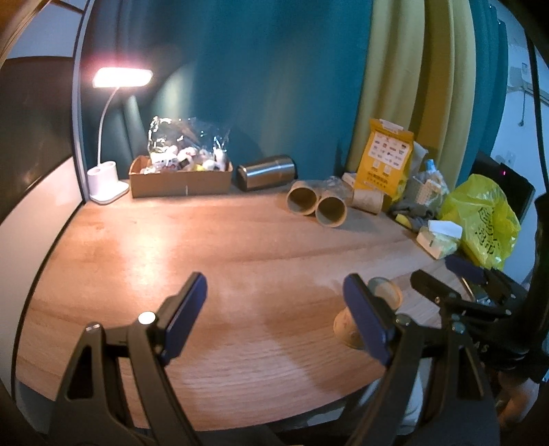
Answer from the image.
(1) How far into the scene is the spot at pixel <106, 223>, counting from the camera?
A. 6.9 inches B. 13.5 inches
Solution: B
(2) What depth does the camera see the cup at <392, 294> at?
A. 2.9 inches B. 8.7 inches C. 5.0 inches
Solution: B
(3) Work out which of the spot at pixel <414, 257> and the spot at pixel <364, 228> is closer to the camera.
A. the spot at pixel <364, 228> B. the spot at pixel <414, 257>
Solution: B
